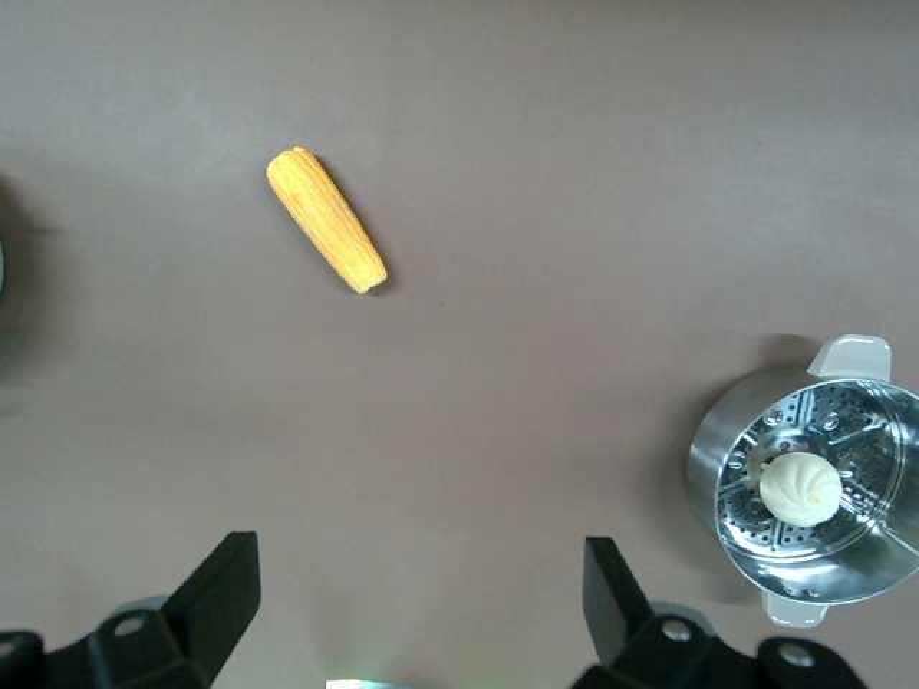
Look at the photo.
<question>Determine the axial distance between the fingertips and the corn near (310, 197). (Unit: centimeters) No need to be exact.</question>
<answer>Estimated 39 centimeters.</answer>
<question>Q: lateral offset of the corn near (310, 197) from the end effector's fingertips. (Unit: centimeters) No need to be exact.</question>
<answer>From here, 13 centimeters left.</answer>
